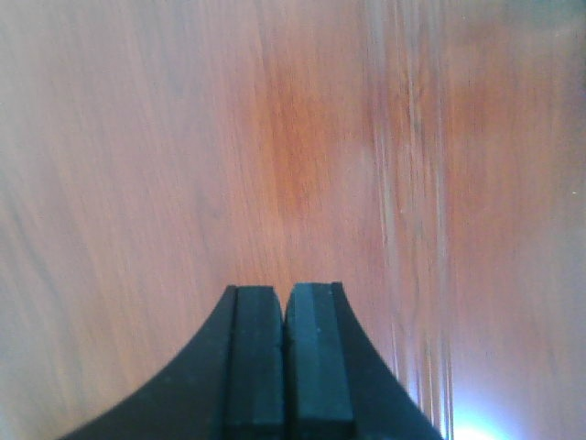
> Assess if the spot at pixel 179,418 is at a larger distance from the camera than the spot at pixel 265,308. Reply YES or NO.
NO
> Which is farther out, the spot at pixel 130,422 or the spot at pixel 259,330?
the spot at pixel 259,330
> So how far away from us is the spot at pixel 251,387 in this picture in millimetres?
71 mm
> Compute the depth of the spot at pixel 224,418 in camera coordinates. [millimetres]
64 mm
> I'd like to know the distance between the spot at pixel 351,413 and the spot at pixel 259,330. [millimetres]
26 mm
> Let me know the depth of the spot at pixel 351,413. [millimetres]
64 mm
